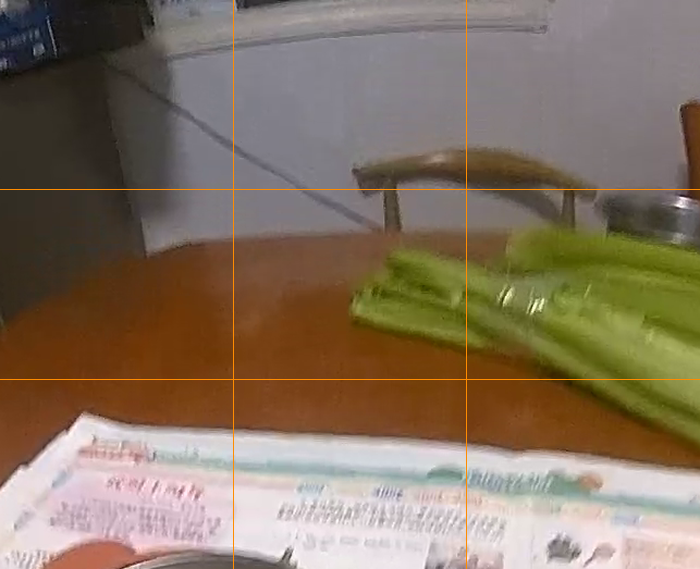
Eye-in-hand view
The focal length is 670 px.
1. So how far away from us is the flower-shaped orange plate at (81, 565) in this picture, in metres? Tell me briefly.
Roughly 0.239 m.
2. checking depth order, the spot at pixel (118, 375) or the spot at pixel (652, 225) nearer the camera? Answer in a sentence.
The spot at pixel (118, 375) is the nearer one.
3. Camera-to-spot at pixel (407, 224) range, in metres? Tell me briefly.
Around 1.460 m.
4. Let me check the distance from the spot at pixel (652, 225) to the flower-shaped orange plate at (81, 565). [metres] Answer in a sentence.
My estimate is 0.584 m.
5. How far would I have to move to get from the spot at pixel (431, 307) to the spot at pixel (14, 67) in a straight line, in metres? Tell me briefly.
~0.795 m
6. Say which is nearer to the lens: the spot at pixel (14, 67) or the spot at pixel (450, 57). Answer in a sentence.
I'd say the spot at pixel (14, 67).
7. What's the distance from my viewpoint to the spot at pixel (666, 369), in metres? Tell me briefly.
Depth: 0.357 m.
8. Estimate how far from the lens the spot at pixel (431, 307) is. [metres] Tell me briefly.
Close to 0.494 m.
